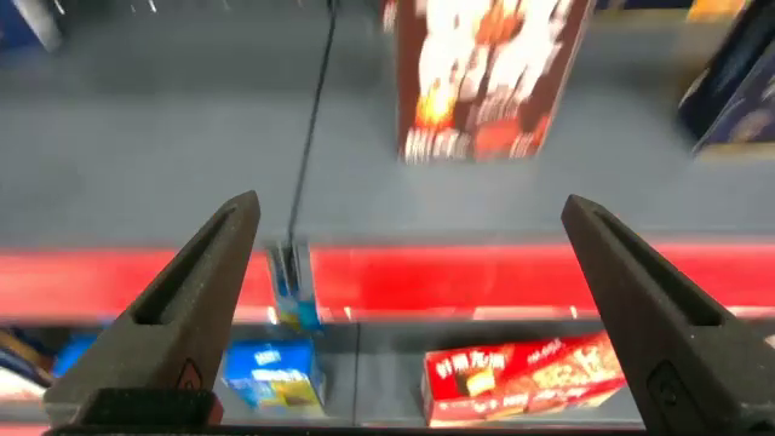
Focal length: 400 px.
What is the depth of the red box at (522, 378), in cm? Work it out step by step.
True size ~ 8.1 cm
Edge pixels: (518, 342), (526, 412)
Size in pixels = sqrt((526 - 518)**2 + (412 - 342)**2) = 70 px
Distance = focal length * true size / size in pixels = 400 * 8.1 / 70 = 46.3 cm
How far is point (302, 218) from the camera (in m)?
0.223
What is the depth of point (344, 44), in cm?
32.6
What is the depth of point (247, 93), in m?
0.290
